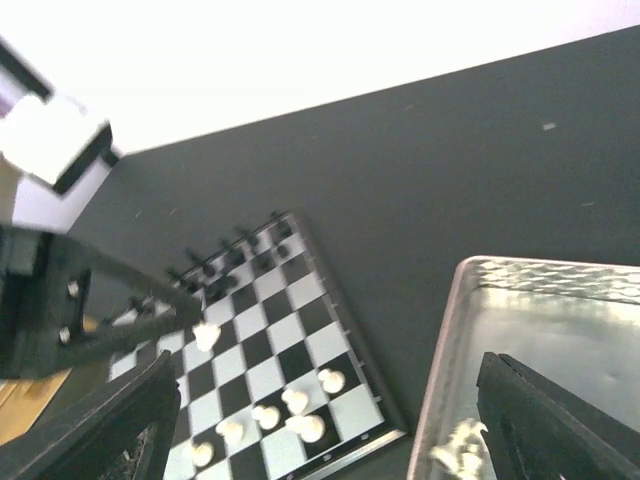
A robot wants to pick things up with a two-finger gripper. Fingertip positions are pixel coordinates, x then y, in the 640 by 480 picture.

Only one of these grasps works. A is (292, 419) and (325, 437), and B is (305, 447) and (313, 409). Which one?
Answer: B

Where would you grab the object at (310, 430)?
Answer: [[302, 454], [311, 403]]

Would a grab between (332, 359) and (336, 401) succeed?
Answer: Yes

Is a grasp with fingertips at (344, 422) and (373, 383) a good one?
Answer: No

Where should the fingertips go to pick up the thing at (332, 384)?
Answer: [[319, 397], [347, 362]]

